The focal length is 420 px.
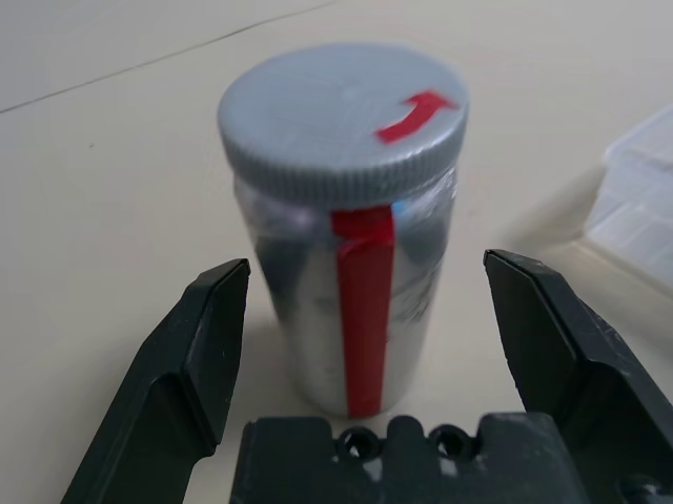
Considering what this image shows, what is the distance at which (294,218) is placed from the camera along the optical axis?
0.079 metres

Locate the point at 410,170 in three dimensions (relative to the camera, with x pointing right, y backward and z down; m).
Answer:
(0.013, -0.073, -0.015)

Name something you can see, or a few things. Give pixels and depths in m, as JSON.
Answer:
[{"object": "capped bottle", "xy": [352, 242], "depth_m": 0.080}]

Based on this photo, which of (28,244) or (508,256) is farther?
(28,244)

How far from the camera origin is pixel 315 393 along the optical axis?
0.141 metres

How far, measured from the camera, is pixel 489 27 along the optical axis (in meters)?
0.382

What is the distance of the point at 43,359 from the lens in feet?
0.545

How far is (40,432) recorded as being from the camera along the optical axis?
0.148m

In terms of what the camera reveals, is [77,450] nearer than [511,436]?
No

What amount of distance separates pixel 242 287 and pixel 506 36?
0.373 metres

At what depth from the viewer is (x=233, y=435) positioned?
0.147 metres

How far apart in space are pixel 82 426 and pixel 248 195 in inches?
4.87

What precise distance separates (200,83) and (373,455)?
12.82 inches

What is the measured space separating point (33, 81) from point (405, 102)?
369mm

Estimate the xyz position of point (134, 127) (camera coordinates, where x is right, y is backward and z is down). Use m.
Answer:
(-0.138, -0.279, -0.086)

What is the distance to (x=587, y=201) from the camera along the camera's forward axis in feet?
0.723

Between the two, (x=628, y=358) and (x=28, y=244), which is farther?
(x=28, y=244)

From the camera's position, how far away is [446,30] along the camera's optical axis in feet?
1.250
